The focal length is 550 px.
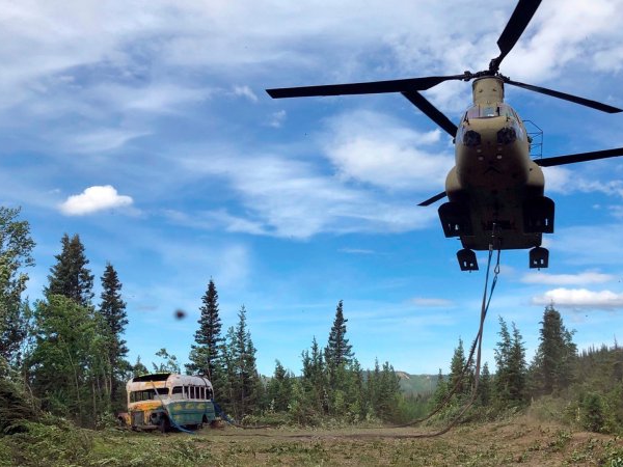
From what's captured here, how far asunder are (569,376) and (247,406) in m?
37.6

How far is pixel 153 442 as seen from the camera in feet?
67.2

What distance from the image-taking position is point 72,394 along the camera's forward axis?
45.7 metres

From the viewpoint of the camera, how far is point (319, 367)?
63.4 metres

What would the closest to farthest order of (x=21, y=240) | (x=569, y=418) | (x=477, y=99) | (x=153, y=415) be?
1. (x=477, y=99)
2. (x=569, y=418)
3. (x=153, y=415)
4. (x=21, y=240)

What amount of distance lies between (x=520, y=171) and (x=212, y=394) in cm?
2774

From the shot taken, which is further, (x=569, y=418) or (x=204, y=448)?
(x=569, y=418)

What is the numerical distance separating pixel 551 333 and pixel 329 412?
26595mm

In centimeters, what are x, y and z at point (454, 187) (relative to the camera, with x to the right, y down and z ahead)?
(348, -113, 1327)

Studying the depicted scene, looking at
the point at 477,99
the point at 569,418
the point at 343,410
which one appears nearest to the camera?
the point at 477,99

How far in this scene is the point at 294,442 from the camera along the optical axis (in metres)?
22.5

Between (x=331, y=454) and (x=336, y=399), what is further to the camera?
(x=336, y=399)

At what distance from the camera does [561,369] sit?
62.2 metres

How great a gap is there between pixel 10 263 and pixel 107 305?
17.4 metres

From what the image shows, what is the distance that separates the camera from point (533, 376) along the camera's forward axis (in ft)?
218

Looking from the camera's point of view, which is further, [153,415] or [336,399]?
[336,399]

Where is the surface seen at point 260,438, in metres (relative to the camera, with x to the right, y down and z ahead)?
(-2.39, 9.64, 26.17)

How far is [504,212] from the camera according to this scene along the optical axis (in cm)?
1364

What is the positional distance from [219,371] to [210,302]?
21.7 feet

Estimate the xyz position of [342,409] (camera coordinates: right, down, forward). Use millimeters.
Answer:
(3119, 17661, 55383)

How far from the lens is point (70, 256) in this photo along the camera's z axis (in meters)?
53.8

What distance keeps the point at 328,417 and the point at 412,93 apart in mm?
40782

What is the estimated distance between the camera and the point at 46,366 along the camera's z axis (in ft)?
150
